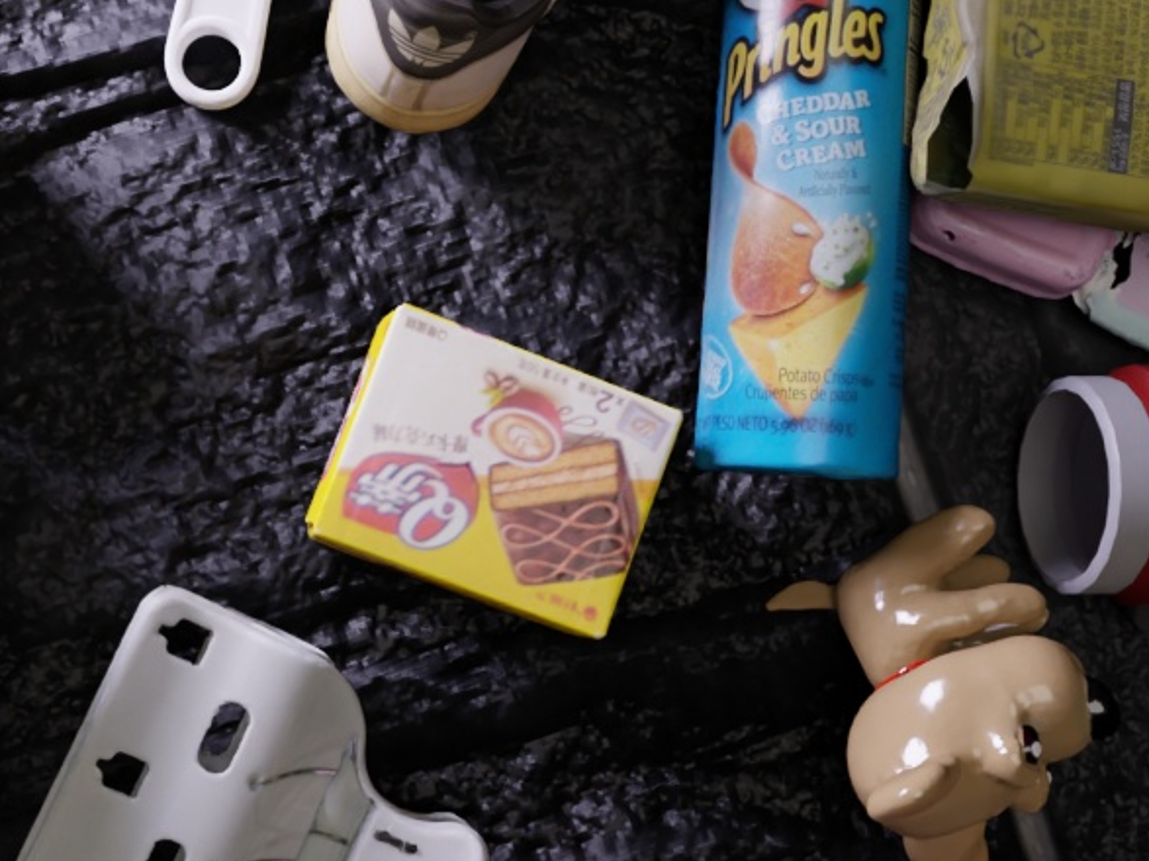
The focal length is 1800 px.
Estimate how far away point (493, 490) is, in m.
0.58
